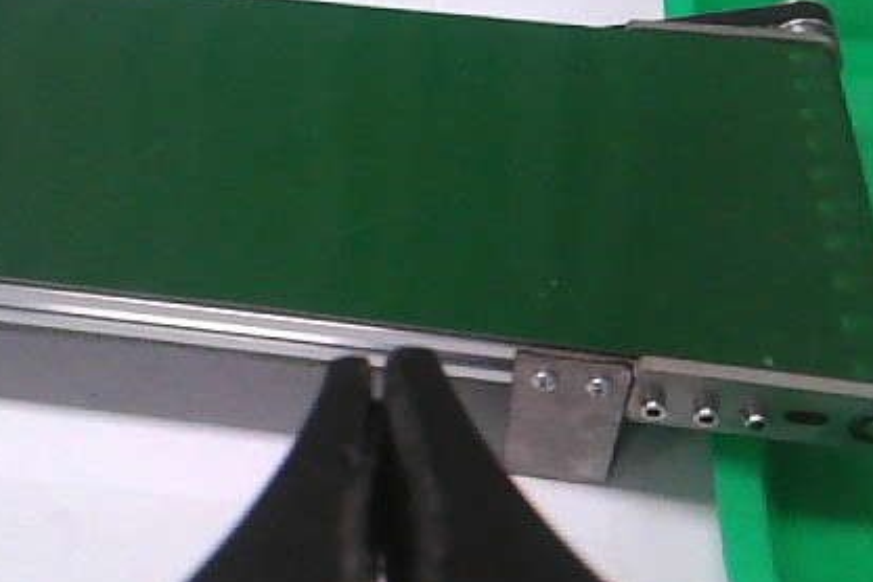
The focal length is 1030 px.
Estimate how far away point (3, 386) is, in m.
0.36
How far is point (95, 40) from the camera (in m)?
0.39
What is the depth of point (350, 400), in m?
0.10
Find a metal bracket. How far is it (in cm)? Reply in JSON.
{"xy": [566, 400], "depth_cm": 30.3}
